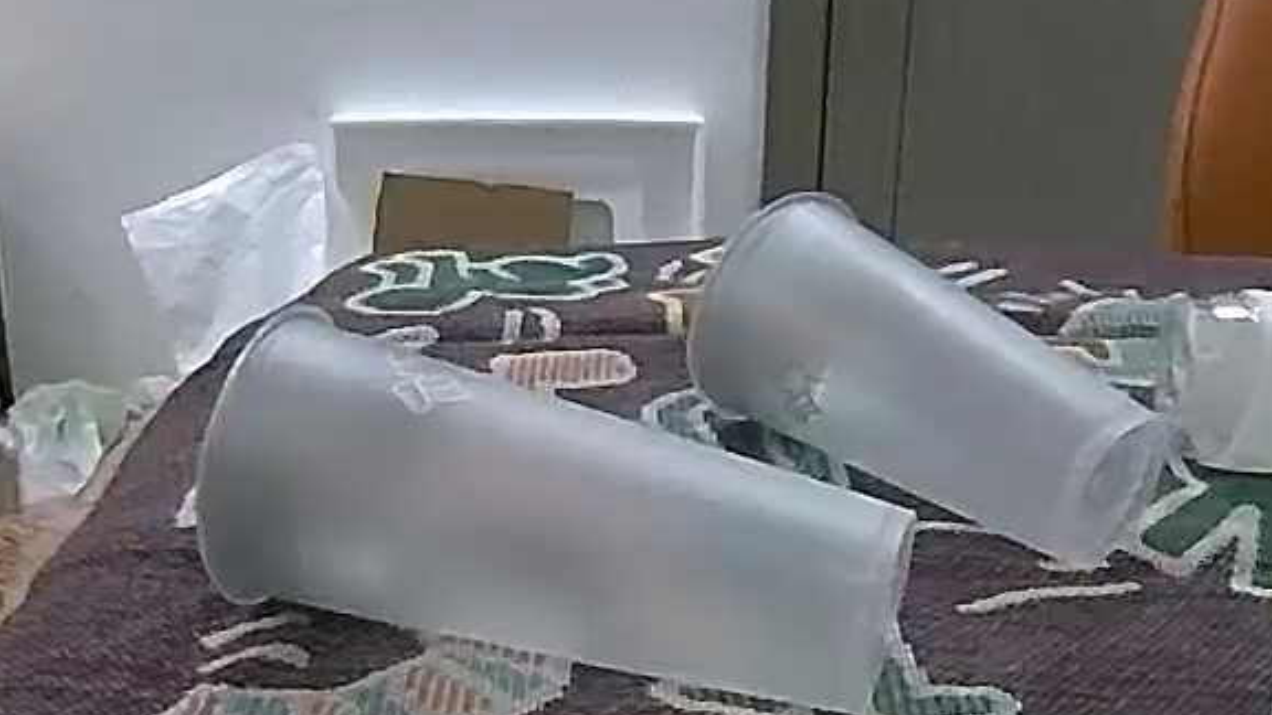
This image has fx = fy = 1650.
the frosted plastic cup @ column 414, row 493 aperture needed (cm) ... 6.5
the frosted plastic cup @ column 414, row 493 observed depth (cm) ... 41.3
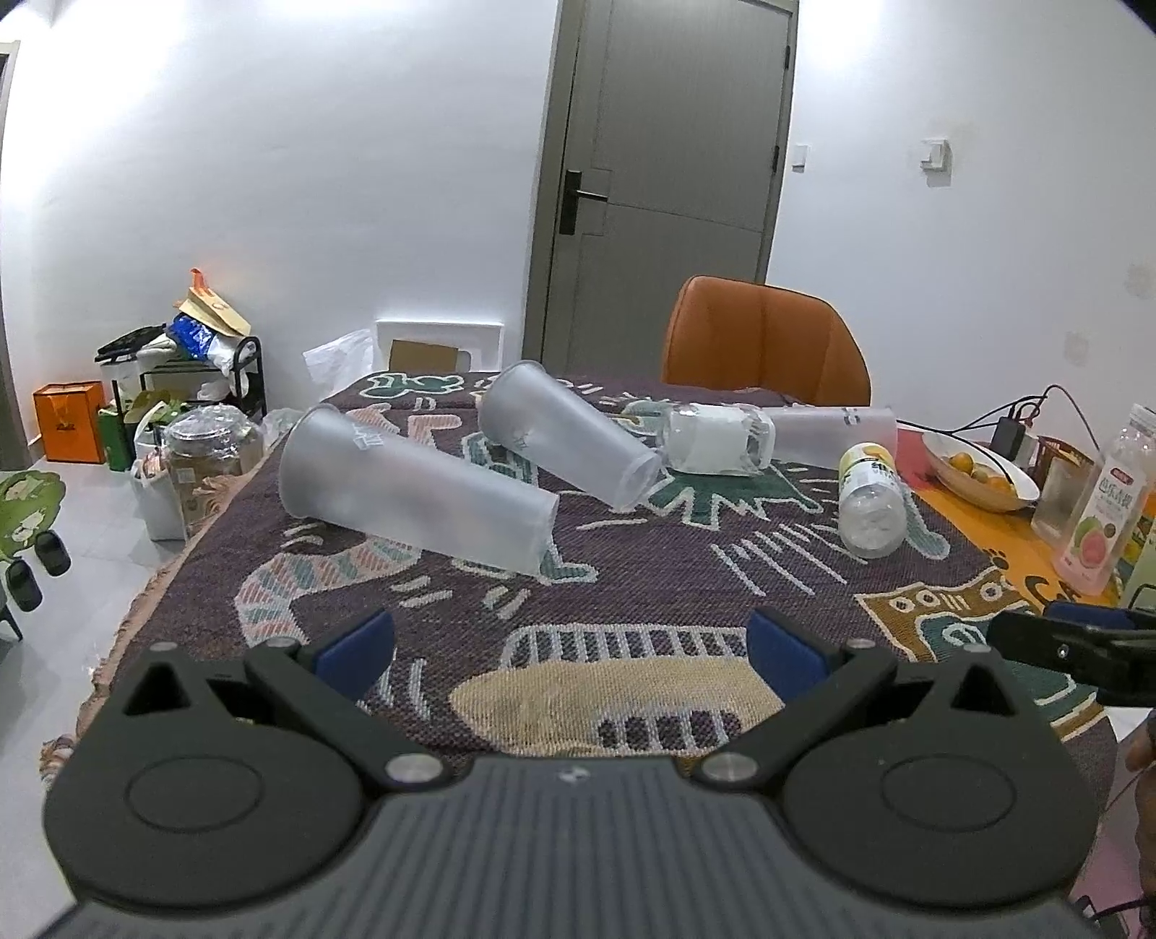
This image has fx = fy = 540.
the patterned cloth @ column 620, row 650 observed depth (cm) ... 29.4
